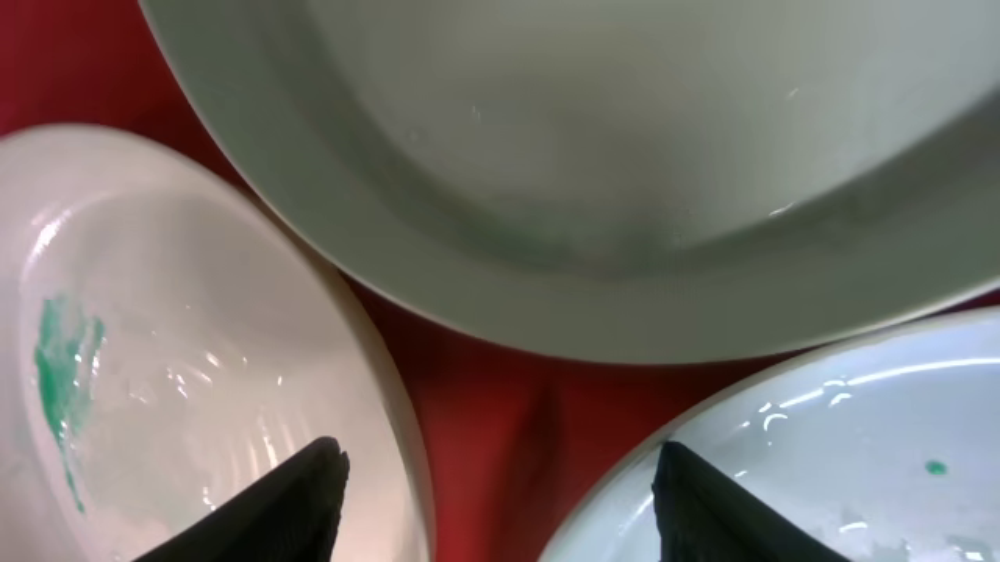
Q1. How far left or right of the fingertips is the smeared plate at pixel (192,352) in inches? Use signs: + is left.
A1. 3.6

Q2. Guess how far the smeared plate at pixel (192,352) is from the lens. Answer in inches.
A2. 5.9

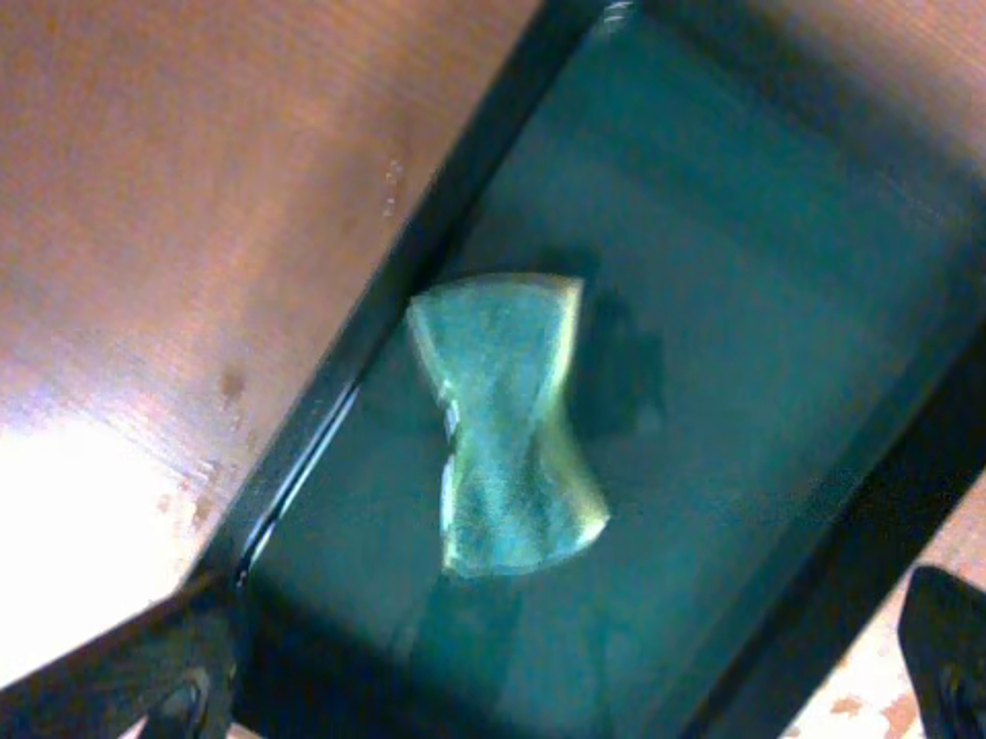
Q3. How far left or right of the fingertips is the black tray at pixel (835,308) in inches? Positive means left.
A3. -3.6

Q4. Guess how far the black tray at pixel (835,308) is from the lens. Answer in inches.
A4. 9.3

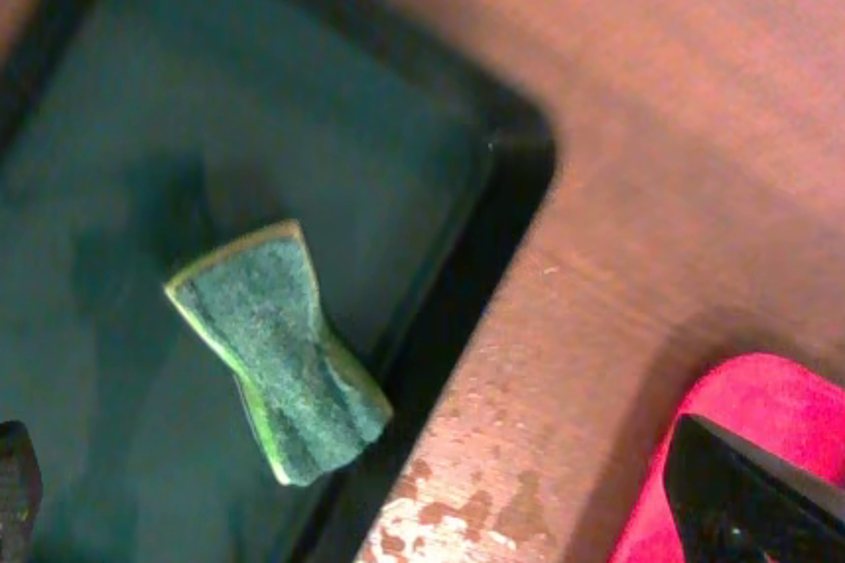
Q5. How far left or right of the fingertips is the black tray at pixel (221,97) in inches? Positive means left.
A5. 2.1

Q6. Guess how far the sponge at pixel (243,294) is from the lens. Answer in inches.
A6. 9.0

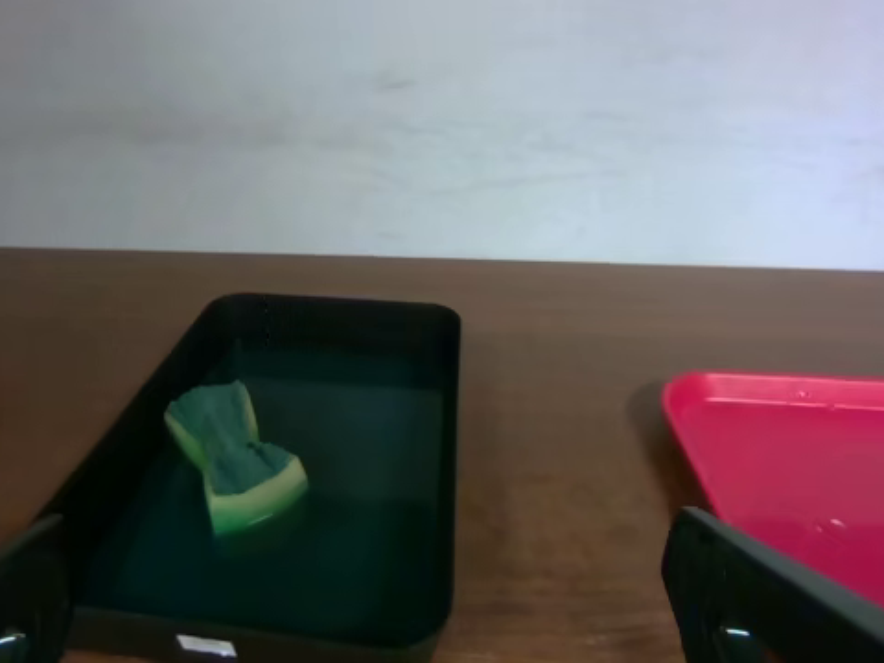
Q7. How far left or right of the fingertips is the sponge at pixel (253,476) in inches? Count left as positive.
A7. 2.5

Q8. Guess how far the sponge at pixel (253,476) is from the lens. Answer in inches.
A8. 12.1

